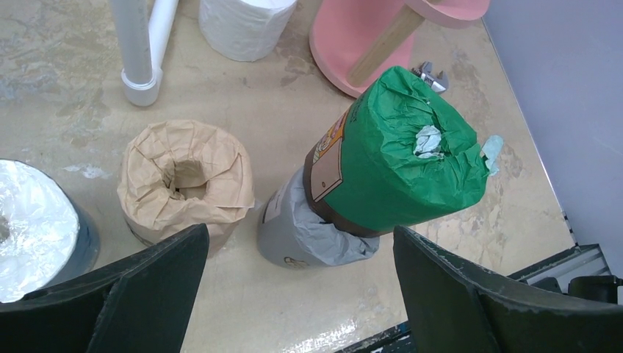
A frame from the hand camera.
Q: Would pushing the white roll at (241,23) away from the green roll at (377,187) send it rightward in this image?
A: no
Q: If a finger tracing straight across the picture must touch the white roll at (241,23) before the green roll at (377,187), does it start from the left or right?
A: left
Q: Sweeping your gaze down the frame from its upper edge, which would you notice first, the green roll at (377,187) or the white roll at (241,23)?
A: the white roll
